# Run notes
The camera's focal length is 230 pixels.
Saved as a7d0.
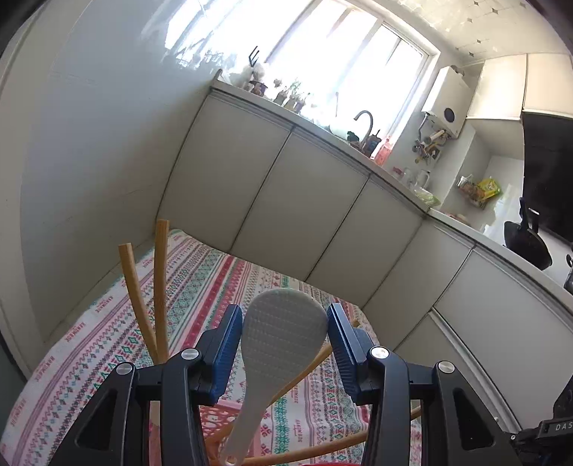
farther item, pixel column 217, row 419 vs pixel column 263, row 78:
pixel column 263, row 78
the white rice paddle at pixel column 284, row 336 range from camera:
106 millimeters
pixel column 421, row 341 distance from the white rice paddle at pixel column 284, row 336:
952 millimeters
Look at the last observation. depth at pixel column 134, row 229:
786 millimeters
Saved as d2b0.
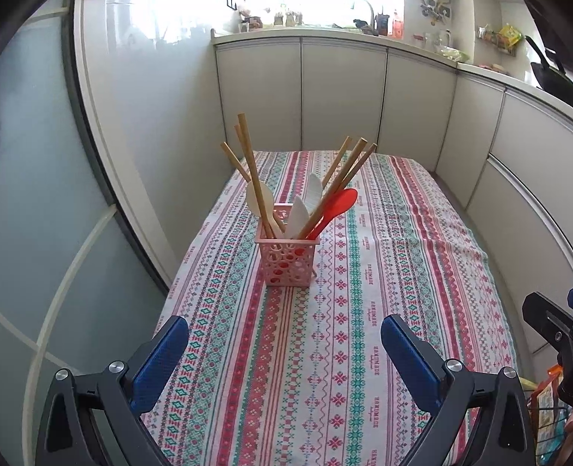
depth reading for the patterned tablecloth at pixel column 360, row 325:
295 millimeters
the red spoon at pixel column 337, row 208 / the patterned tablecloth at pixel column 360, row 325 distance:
168 millimeters
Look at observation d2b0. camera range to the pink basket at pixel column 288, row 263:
305 millimeters
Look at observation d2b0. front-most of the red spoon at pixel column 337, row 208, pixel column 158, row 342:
pixel column 158, row 342
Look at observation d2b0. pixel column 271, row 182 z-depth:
572 millimeters
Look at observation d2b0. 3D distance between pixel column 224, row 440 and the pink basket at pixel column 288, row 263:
246 millimeters
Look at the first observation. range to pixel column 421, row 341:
767 millimeters
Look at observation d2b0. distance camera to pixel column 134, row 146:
476 millimeters
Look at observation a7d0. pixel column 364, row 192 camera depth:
1021 millimeters
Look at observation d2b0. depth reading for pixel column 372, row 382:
233 millimeters
